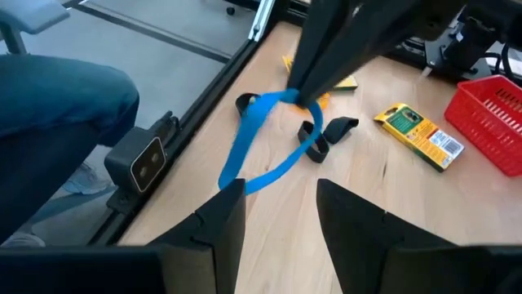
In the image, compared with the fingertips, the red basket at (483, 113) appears higher.
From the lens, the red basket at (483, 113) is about 369 millimetres away.
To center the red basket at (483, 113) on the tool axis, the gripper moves 303 millimetres right and 31 millimetres down.
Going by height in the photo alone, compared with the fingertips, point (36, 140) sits higher.
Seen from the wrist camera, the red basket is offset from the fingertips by 303 millimetres right.
